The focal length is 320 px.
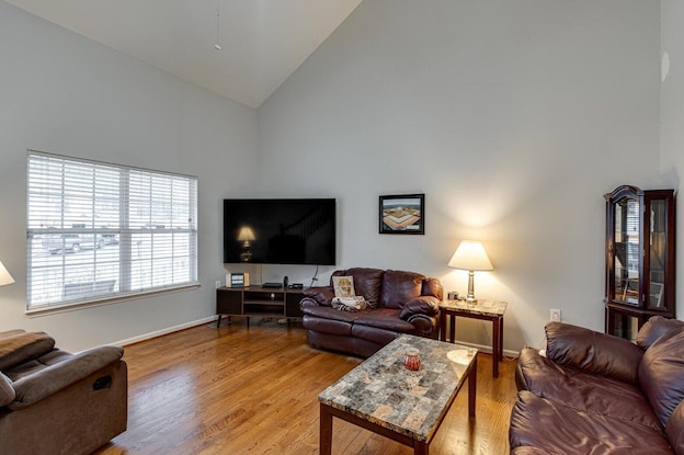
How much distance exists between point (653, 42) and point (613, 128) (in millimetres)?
795

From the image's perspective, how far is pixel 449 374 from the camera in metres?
2.01

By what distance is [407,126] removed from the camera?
4.18m

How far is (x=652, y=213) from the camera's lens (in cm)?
268

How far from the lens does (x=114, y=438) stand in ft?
6.94

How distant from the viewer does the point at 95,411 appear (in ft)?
6.43

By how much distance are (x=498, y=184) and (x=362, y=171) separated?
68.8 inches

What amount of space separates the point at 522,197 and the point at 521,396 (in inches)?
92.2

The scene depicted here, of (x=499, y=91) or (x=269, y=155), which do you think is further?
(x=269, y=155)

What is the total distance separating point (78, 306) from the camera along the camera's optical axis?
335cm

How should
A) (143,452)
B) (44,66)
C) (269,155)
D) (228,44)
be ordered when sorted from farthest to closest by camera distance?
(269,155) → (228,44) → (44,66) → (143,452)

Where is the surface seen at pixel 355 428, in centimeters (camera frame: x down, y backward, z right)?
(141, -225, 10)

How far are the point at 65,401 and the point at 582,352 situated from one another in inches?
125

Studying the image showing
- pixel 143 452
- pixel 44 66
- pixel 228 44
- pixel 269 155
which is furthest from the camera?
pixel 269 155

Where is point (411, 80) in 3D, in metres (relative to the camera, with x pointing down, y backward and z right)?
(-1.88, -4.14, 0.89)

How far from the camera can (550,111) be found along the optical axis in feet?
11.0

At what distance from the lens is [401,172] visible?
4.23 m

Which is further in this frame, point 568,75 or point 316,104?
point 316,104

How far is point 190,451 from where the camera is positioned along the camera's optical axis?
6.58 ft

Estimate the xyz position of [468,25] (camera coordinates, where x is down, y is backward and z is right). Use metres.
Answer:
(-2.35, -3.78, 1.48)

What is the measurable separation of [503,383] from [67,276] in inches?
174

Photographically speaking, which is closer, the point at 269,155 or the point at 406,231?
the point at 406,231

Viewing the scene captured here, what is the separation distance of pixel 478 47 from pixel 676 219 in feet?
8.40
